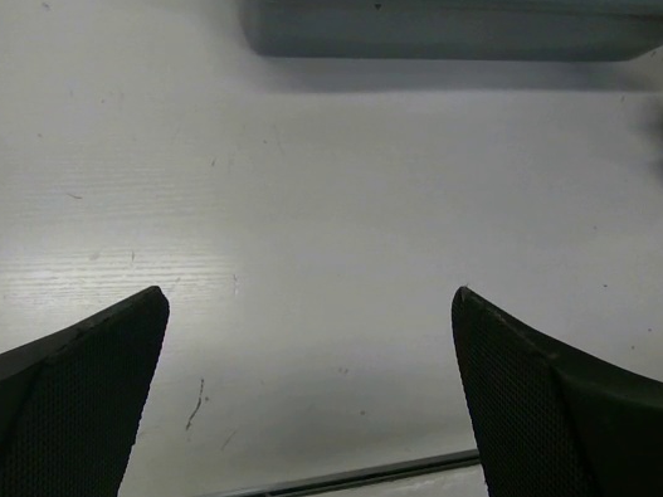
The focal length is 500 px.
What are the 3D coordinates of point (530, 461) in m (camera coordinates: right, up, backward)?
(0.037, -0.040, -0.093)

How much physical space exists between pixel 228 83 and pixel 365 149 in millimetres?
137

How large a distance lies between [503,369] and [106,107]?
404 mm

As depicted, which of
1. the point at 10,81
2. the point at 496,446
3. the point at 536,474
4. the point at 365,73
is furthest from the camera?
the point at 365,73

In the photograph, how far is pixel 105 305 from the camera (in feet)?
1.267

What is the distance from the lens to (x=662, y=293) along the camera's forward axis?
1.705ft

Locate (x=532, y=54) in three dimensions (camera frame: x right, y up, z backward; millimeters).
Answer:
(205, 198, -500)

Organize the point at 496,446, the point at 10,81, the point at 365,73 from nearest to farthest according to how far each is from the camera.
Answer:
1. the point at 496,446
2. the point at 10,81
3. the point at 365,73

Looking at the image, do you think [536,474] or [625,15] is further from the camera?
[625,15]

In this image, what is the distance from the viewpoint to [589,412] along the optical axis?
7.1 cm

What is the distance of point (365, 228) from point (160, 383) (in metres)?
0.215

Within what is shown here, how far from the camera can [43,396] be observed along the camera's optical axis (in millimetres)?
84

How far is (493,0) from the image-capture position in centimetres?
34.7

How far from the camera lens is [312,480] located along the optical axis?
407mm

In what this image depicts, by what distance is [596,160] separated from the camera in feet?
1.719

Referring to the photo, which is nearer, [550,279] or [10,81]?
[10,81]

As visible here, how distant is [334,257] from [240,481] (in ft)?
0.647

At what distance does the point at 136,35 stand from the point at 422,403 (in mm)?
407

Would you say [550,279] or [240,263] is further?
[550,279]

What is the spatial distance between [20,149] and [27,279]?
10.5 centimetres

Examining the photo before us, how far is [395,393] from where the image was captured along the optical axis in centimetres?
43.4

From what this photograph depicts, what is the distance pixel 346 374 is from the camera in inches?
16.77

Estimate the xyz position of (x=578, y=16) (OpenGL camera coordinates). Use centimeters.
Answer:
(20.7, 19.4, -40.9)
